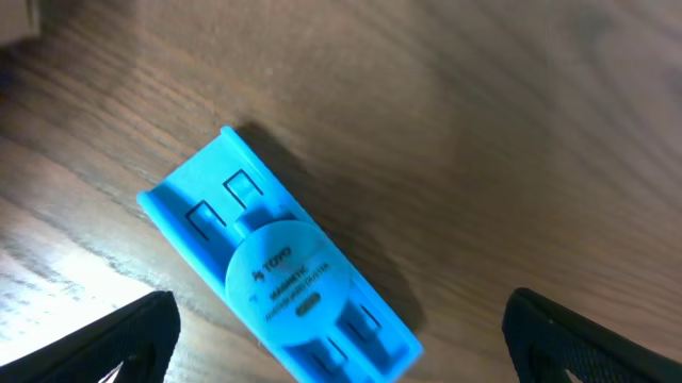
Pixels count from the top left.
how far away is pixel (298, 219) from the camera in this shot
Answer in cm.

15.6 cm.

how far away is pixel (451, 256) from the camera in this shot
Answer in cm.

19.5 cm.

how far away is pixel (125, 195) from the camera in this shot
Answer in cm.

16.5 cm.

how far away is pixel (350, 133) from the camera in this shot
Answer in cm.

18.6 cm.

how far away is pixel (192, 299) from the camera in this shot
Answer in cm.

16.9 cm.

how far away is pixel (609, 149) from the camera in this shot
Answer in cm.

21.7 cm.

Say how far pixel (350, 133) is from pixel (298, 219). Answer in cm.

5.9 cm.

